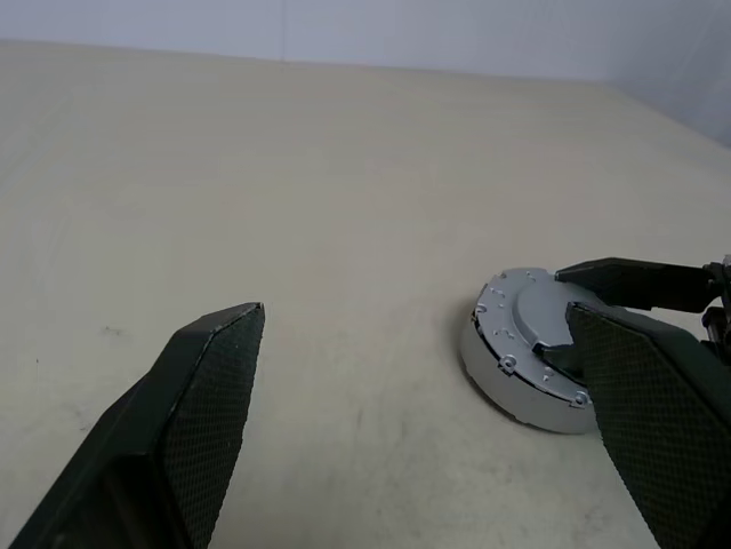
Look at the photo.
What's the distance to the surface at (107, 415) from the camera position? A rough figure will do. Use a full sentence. The surface at (107, 415) has a depth from the camera of 62 millimetres.
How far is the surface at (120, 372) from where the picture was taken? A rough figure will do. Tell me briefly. The surface at (120, 372) is at a depth of 205 millimetres.
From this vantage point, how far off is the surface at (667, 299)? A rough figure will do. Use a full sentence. The z-distance from the camera to the surface at (667, 299) is 226 millimetres.
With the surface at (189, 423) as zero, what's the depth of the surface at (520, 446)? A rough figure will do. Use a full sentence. The surface at (520, 446) is farther from the camera than the surface at (189, 423) by 141 millimetres.
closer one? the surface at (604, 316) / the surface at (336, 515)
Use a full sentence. Comparing the surface at (604, 316) and the surface at (336, 515), the smaller distance from the camera belongs to the surface at (604, 316).
